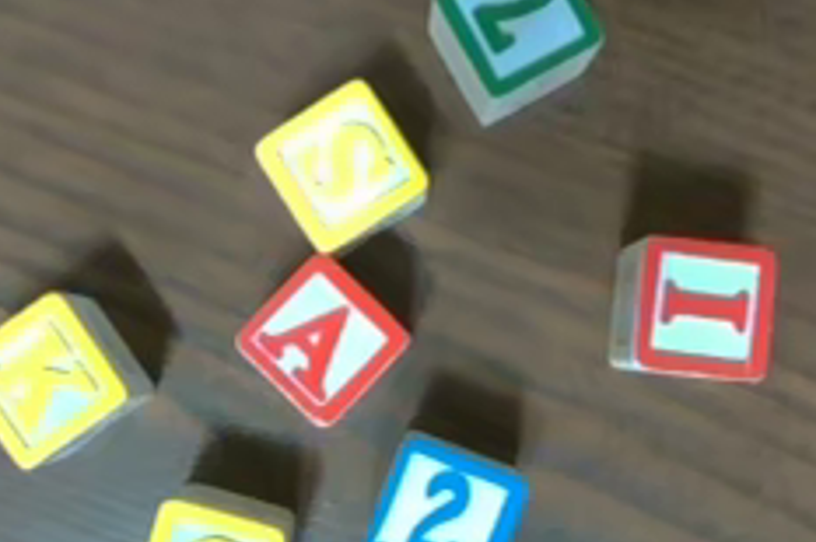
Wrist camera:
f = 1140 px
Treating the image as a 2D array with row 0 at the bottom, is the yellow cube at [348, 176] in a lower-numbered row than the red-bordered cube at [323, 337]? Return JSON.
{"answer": "no"}
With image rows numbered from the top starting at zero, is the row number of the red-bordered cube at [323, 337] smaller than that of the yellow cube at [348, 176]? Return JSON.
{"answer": "no"}
